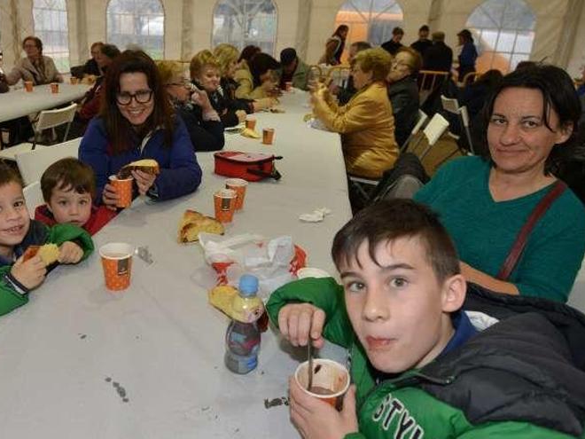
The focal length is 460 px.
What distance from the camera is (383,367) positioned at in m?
1.01

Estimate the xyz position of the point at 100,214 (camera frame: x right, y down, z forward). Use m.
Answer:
(-0.95, -0.03, 2.30)

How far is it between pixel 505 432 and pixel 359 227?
1.65ft

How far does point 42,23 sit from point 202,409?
12027mm

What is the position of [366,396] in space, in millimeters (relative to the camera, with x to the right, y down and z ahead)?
(177, 422, 1095)

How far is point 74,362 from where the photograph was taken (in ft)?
3.81

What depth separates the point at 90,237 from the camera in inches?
72.2

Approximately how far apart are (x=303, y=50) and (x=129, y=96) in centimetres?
1031

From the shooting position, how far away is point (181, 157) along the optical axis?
256 cm

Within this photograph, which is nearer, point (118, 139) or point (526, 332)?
point (526, 332)

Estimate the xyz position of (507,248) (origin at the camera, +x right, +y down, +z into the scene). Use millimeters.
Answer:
(798, 108, 1699)

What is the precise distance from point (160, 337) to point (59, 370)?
26cm

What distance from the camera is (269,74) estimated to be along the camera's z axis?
6.14 meters

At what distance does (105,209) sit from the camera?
91.3 inches

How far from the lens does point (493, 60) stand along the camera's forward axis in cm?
1190

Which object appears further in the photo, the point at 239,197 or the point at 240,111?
the point at 240,111

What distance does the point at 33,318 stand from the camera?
1.32 meters

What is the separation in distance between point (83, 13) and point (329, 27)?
20.4 feet

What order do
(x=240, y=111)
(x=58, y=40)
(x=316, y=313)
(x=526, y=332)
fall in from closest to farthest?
(x=526, y=332) < (x=316, y=313) < (x=240, y=111) < (x=58, y=40)

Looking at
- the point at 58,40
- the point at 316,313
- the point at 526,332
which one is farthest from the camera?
the point at 58,40

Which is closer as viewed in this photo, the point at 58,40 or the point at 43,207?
the point at 43,207

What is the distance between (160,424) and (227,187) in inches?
53.5

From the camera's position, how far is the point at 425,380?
0.92 meters
